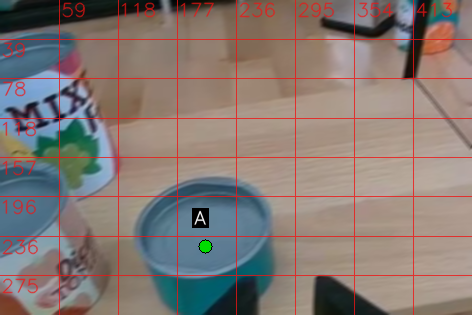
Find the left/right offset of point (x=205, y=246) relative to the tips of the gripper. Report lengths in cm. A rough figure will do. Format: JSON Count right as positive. {"right_cm": -3}
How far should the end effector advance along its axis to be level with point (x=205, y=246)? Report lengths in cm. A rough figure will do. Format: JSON {"result_cm": 9}
